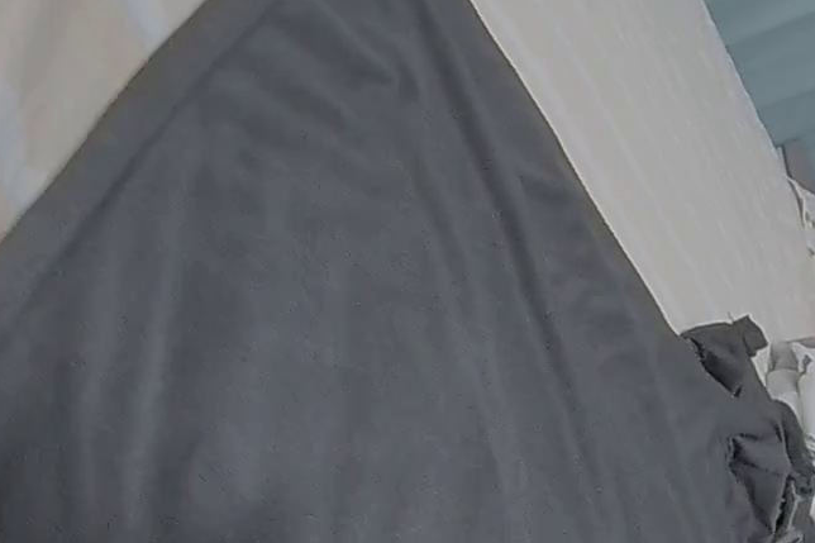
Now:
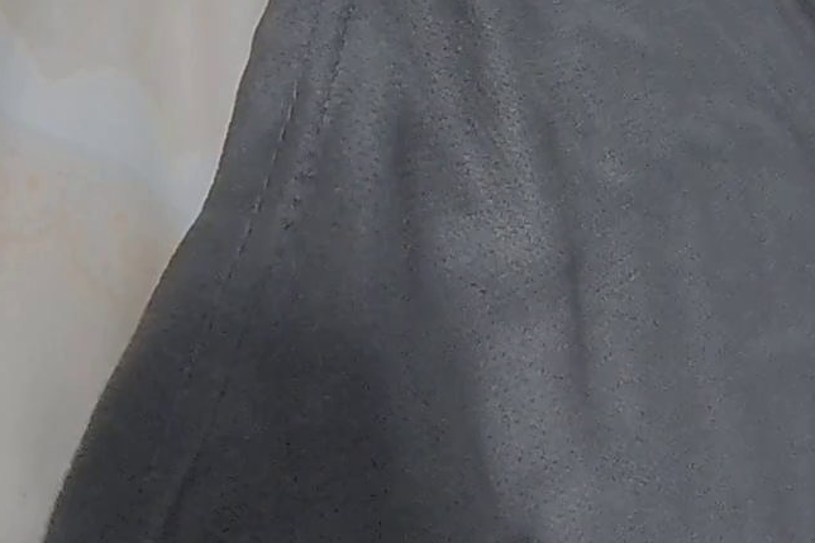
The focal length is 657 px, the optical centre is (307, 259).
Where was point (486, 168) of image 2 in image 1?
[111, 477]
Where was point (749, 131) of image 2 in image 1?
[421, 458]
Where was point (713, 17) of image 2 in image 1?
[427, 344]
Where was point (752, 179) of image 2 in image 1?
[405, 504]
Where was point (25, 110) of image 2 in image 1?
out of view
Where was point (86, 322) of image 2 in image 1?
out of view
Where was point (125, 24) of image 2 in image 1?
out of view
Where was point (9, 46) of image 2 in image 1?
out of view
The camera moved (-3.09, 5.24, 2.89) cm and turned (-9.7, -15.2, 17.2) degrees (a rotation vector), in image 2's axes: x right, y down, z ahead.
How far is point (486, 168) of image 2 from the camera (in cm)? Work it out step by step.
In image 1: (111, 477)
Lens distortion: too large to triangulate
Estimated depth ≈ 14.0 cm
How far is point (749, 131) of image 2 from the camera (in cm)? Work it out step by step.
In image 1: (421, 458)
Lens distortion: too large to triangulate
Estimated depth ≈ 19.0 cm
